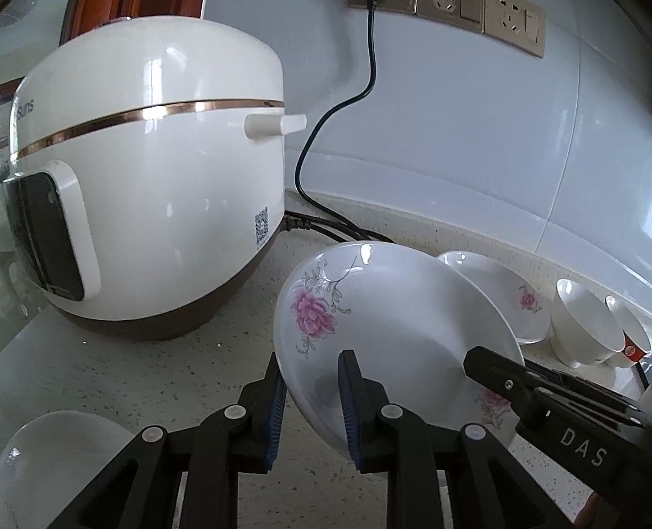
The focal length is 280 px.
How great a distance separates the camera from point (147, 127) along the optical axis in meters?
0.092

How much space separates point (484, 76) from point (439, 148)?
10.8 cm

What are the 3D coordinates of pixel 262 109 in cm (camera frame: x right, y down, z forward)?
(-4.3, -11.1, 17.0)

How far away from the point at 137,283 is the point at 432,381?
162 millimetres

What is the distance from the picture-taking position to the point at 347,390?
0.089 m

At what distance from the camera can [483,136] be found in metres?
0.249

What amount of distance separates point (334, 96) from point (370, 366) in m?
0.285

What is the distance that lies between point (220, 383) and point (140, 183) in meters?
0.124

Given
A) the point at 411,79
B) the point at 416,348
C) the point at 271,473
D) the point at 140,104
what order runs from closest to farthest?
the point at 140,104, the point at 271,473, the point at 416,348, the point at 411,79

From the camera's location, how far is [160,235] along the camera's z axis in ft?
0.388

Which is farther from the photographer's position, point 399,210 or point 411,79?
point 399,210

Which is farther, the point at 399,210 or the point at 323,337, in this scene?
the point at 399,210

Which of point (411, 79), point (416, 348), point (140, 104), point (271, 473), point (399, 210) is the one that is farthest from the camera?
point (399, 210)

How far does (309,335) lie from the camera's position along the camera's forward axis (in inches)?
4.83

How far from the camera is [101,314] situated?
10.6 centimetres

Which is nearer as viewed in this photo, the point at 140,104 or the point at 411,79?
the point at 140,104

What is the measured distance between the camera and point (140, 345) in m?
0.160

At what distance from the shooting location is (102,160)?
3.21 inches

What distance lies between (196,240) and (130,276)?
0.138 ft

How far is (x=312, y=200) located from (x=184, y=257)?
0.223 m

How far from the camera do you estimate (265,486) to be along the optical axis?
10.2 cm

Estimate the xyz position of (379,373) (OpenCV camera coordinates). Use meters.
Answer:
(0.027, 0.053, 0.126)

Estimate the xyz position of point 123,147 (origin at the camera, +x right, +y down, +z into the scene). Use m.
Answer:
(-0.085, -0.052, 0.087)
